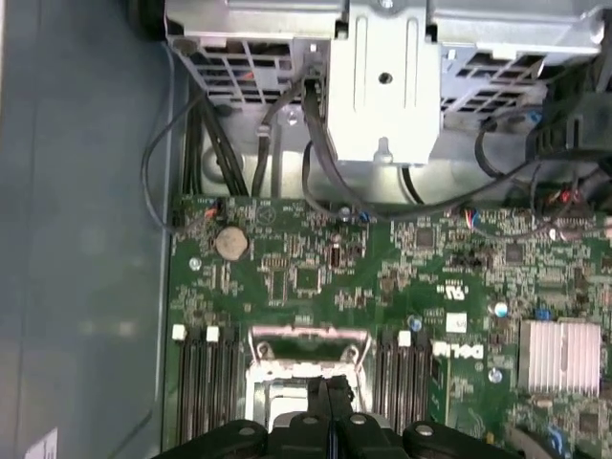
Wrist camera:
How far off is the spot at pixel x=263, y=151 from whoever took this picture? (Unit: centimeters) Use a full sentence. The spot at pixel x=263, y=151 appears at a camera distance of 26 centimeters.
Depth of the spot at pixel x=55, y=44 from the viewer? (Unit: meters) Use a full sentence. Looking through the camera, the spot at pixel x=55, y=44 is about 0.13 meters away.
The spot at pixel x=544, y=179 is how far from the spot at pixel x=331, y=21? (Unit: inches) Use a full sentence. The spot at pixel x=544, y=179 lies at a distance from the spot at pixel x=331, y=21 of about 7 inches.
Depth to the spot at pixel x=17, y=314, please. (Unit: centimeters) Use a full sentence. Seen from the camera, the spot at pixel x=17, y=314 lies at a depth of 12 centimeters.
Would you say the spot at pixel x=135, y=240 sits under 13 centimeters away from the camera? nope
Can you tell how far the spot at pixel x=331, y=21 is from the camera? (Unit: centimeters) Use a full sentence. The spot at pixel x=331, y=21 lies at roughly 17 centimeters from the camera.
